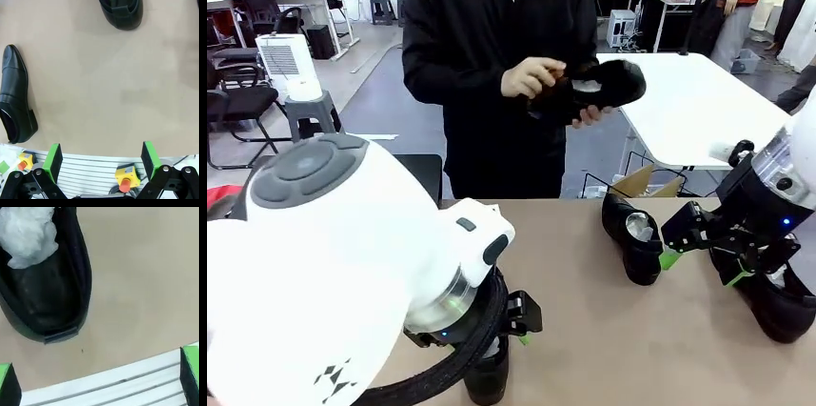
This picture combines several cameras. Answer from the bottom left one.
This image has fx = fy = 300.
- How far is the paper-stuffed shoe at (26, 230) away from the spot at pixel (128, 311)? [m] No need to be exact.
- Around 0.16 m.
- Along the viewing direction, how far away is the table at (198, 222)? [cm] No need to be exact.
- Around 32 cm.
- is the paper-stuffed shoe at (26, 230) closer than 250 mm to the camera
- yes
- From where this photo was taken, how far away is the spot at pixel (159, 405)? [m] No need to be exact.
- It's about 0.52 m away.
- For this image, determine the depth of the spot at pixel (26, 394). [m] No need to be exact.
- 0.45 m.
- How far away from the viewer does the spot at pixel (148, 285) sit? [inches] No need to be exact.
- Looks like 13 in.
